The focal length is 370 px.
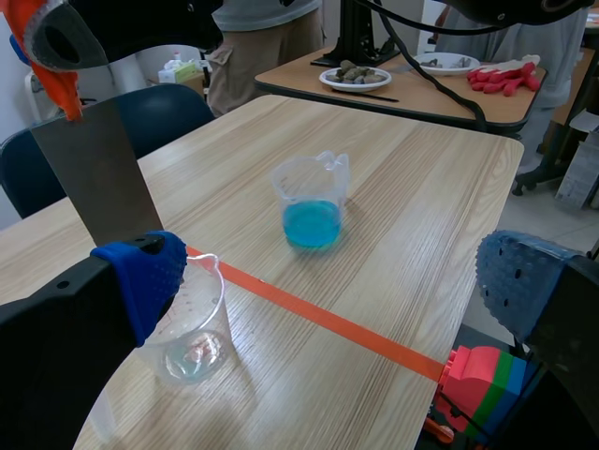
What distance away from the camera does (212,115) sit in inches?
33.07

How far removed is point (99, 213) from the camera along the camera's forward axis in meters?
0.204

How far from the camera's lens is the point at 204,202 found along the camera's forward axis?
0.560 metres

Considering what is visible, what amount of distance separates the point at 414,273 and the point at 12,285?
1.575 ft

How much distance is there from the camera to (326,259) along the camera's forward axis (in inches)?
17.65

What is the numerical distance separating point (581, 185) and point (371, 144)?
1.483 meters

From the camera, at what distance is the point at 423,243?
462mm

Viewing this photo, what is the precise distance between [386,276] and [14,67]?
7.532ft

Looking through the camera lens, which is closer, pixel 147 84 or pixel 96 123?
pixel 96 123

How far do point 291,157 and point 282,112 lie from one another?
0.706ft

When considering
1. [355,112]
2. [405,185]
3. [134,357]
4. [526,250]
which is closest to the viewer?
[526,250]

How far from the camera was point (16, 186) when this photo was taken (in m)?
0.591

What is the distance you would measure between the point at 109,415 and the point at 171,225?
26.7cm

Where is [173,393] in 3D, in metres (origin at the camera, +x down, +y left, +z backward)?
(0.143, 0.114, -0.325)

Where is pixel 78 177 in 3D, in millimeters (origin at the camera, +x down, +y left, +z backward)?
(-29, 118, -192)

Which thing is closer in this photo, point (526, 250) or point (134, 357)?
point (526, 250)

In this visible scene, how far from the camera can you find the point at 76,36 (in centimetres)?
15.8

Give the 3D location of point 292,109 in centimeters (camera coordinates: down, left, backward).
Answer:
(-28.3, 2.2, -84.4)

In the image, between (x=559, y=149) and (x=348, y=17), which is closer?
(x=348, y=17)

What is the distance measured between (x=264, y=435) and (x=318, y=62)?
1.040 meters

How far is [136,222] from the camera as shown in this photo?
0.215 metres

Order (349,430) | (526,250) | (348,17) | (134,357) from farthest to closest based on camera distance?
(348,17), (134,357), (349,430), (526,250)

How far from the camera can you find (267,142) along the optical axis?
2.338ft
